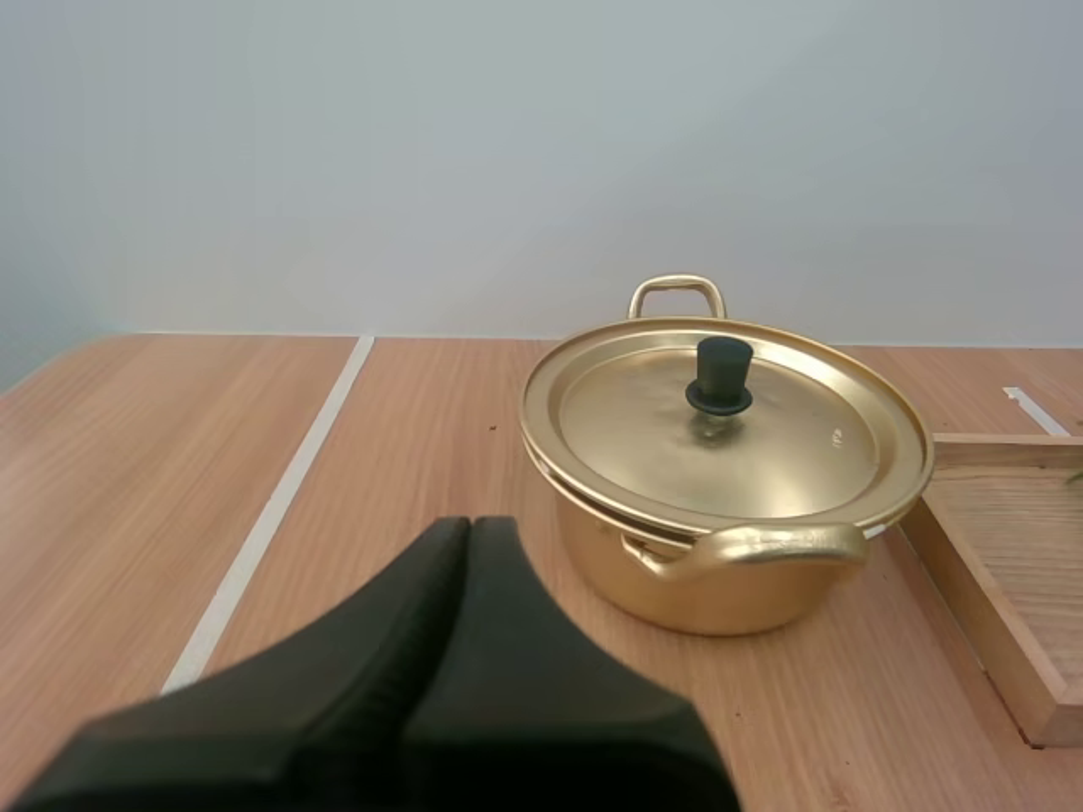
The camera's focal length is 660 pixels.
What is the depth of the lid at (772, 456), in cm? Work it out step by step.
Physical span: about 16.5 cm
Edges: (563, 343), (891, 520)
Span in pixels = sqrt((891 - 563)^2 + (520 - 343)^2) = 373 px
Distance from the camera = focal length * physical span / span in pixels = 660 * 16.5 / 373 = 29.2 cm
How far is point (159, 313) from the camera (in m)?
0.500
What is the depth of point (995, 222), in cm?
43.7
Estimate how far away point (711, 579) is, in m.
0.233
